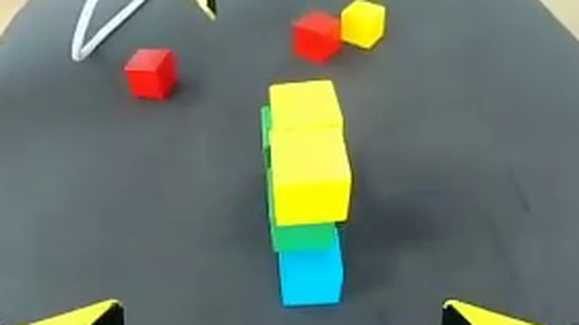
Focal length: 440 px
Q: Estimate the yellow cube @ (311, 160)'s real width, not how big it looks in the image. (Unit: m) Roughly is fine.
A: 0.03
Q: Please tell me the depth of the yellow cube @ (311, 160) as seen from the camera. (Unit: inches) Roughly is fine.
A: 7
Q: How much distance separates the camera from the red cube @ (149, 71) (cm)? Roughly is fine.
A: 32
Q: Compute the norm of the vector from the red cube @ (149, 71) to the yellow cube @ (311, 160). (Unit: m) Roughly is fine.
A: 0.20
